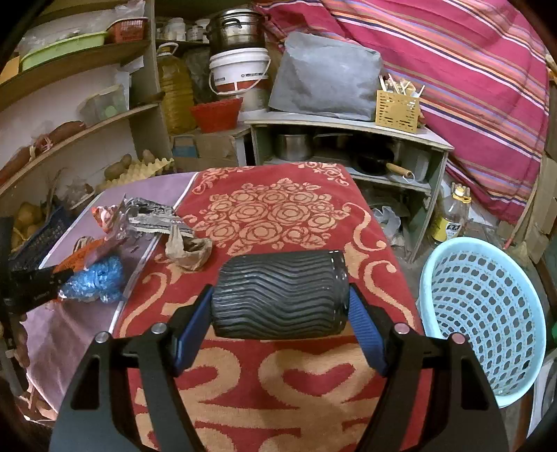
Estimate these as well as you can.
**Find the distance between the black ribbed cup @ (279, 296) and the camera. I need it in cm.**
10.2 cm

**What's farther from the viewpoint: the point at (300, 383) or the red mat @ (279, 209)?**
The red mat @ (279, 209)

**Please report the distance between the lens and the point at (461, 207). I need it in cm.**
75.2 cm

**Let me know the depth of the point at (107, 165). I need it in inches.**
27.9 in

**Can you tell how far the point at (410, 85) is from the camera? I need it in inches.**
25.3 in

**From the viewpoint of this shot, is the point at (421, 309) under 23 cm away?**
Yes

